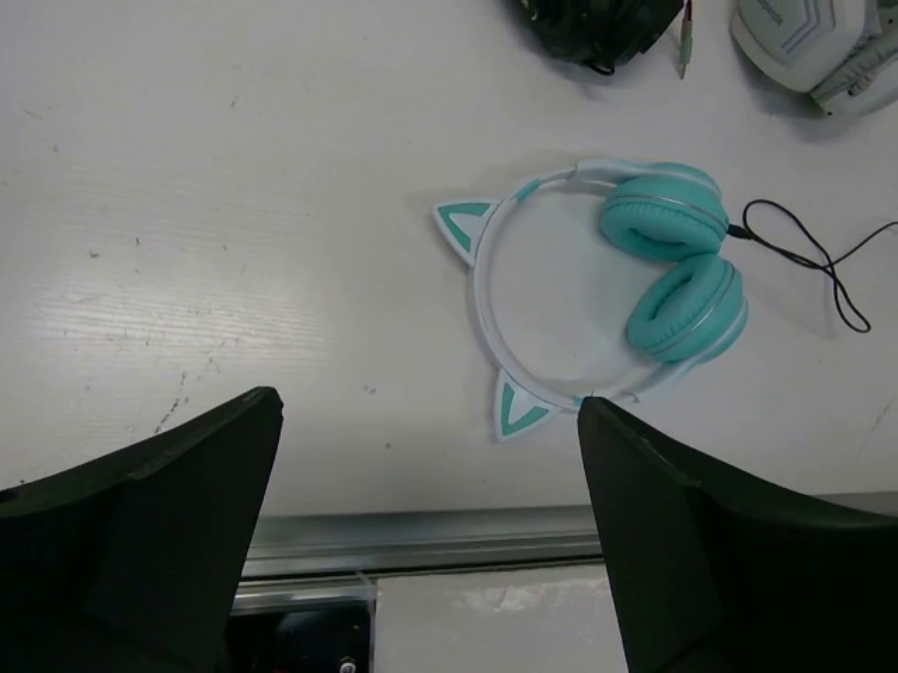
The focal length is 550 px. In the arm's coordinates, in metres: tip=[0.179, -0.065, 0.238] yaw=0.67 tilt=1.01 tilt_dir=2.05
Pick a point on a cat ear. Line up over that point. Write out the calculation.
Cat ear: at (463, 220)
Where the gripper would land: (338, 397)
Gap right in the picture ≈ 0.080 m
Gap up in the picture ≈ 0.123 m
Picture right, in the arm's axes = (cos(yaw), sin(yaw)) = (cos(0.67), sin(0.67)) = (0.784, 0.621)
Picture up, in the arm's axes = (-sin(yaw), cos(yaw)) = (-0.621, 0.784)
Move = gap right * picture right + gap up * picture up = 0.080 * (0.784, 0.621) + 0.123 * (-0.621, 0.784) = (-0.014, 0.146) m
New position = tip + move = (0.179, -0.065) + (-0.014, 0.146) = (0.165, 0.081) m
Distance to move = sqrt((-0.014)^2 + 0.146^2) = 0.147 m
Already lined up (within 0.02 m)? 0.147 >= 0.02, so no
